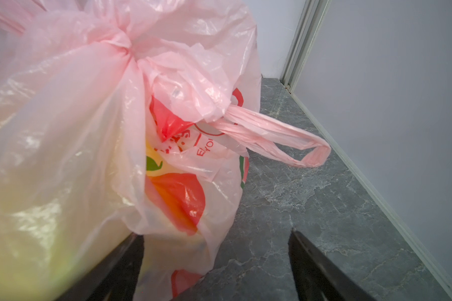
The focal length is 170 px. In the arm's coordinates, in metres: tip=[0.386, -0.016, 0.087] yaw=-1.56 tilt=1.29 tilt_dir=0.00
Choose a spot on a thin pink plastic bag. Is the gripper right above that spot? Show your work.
Thin pink plastic bag: at (118, 122)
Going straight down, the gripper lands at: (210, 276)
Error right in the image ≈ -0.046 m
Error up in the image ≈ 0.023 m
Image right, in the arm's axes = (cos(yaw), sin(yaw)) = (cos(-1.56), sin(-1.56)) = (0.011, -1.000)
Image up, in the arm's axes = (-sin(yaw), cos(yaw)) = (1.000, 0.011)
Move = error right × image right + error up × image up = -0.046 × (0.011, -1.000) + 0.023 × (1.000, 0.011) = (0.022, 0.046) m
Target = tip + move = (0.386, -0.016) + (0.022, 0.046) = (0.408, 0.030) m
Length of the move = √(0.022² + 0.046²) = 0.051 m
Lined up (within 0.02 m)? 0.051 ≥ 0.02, so no
